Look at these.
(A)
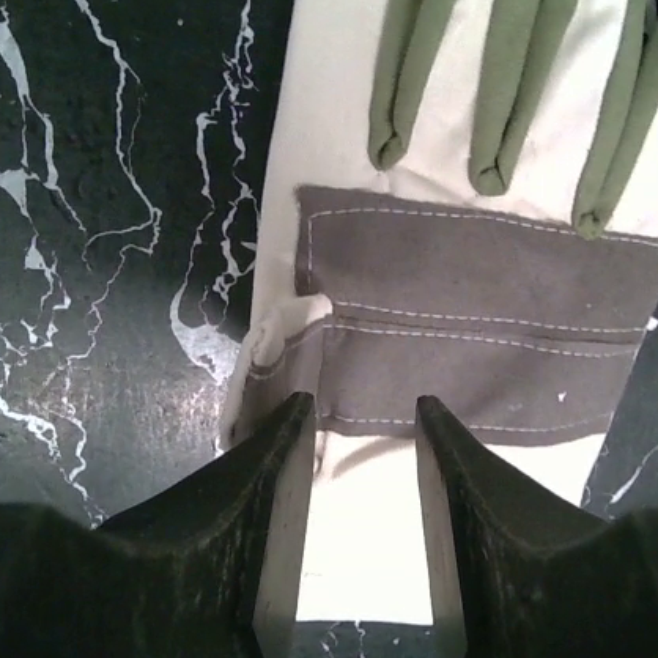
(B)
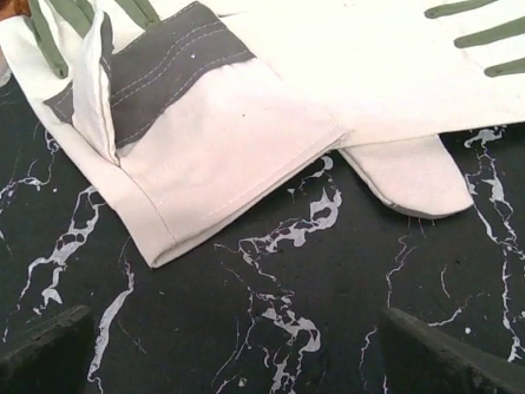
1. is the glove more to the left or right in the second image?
Left
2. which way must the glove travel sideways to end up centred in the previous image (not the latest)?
Left
